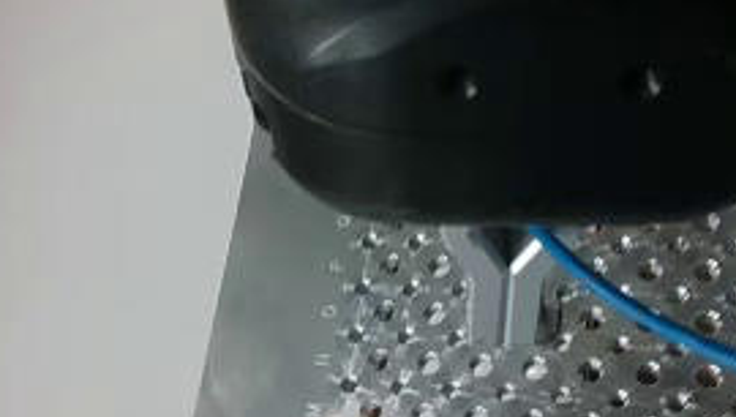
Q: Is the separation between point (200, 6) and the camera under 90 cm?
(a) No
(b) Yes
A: b
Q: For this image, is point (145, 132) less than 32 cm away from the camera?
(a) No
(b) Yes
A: a
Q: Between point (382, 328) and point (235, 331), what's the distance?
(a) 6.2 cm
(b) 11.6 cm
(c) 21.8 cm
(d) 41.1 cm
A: a
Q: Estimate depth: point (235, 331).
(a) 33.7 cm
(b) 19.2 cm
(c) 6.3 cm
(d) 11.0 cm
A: a
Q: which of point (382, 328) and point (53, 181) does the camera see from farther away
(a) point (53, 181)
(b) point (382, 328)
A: a
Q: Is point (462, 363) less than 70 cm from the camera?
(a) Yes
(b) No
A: a
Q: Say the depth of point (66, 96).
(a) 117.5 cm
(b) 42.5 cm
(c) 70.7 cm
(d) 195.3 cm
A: b
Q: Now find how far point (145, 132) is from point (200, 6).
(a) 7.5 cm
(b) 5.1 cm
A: a
